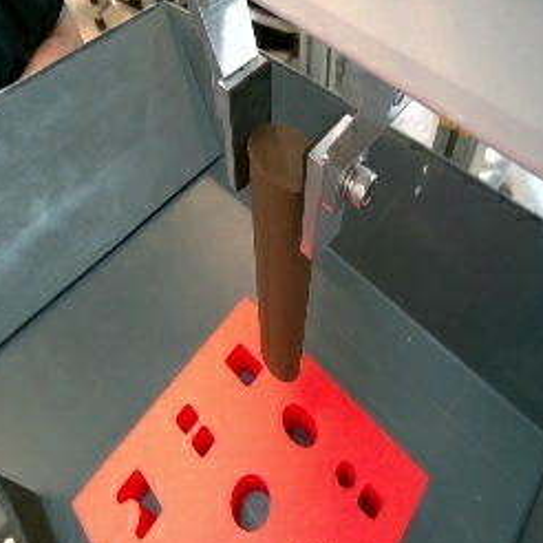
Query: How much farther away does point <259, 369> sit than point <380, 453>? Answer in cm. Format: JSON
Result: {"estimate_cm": 5.6}
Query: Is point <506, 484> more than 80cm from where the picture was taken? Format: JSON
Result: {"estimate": false}
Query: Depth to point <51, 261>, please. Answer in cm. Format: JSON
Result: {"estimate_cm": 46.6}
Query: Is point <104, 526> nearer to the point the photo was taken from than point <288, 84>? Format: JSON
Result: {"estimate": true}
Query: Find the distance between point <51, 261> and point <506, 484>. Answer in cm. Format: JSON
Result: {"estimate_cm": 57.6}
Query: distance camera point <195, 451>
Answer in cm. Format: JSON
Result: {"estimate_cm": 32.2}
